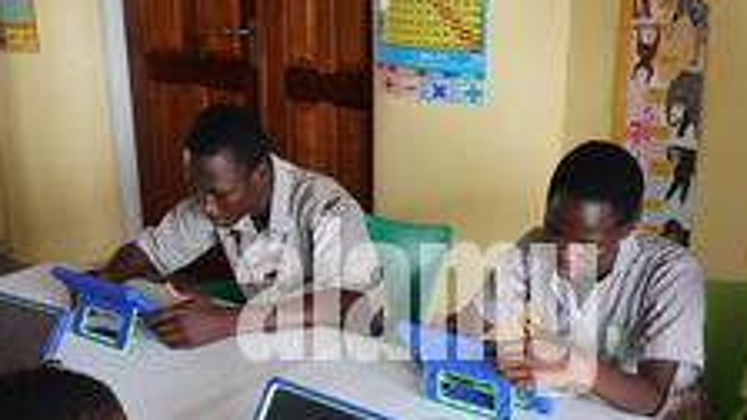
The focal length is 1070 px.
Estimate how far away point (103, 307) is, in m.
1.984
